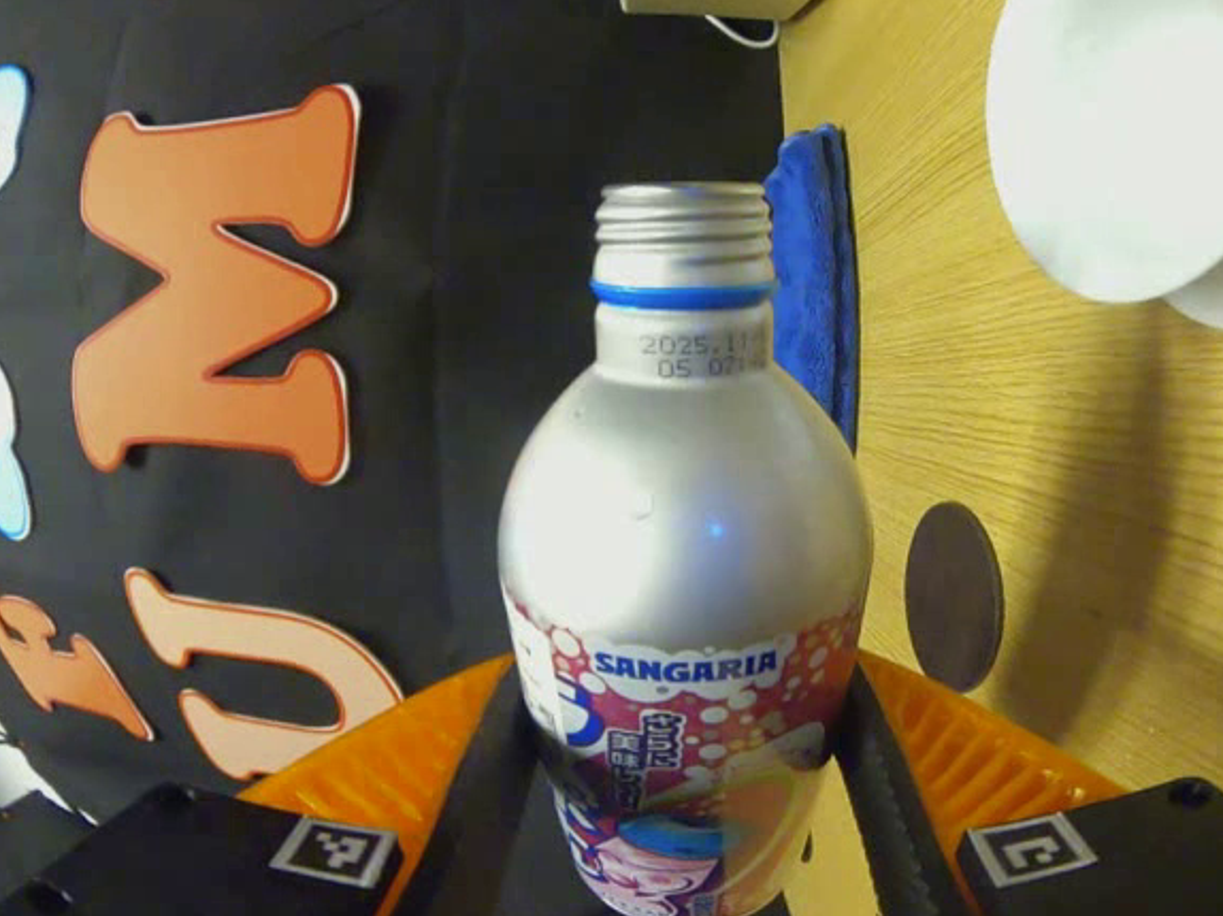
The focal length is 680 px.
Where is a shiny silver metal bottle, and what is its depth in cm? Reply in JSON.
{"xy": [685, 520], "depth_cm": 9.0}
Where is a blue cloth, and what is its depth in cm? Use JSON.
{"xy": [808, 186], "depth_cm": 41.4}
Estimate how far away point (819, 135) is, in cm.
41.6
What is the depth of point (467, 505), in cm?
51.7
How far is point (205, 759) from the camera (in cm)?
53.1
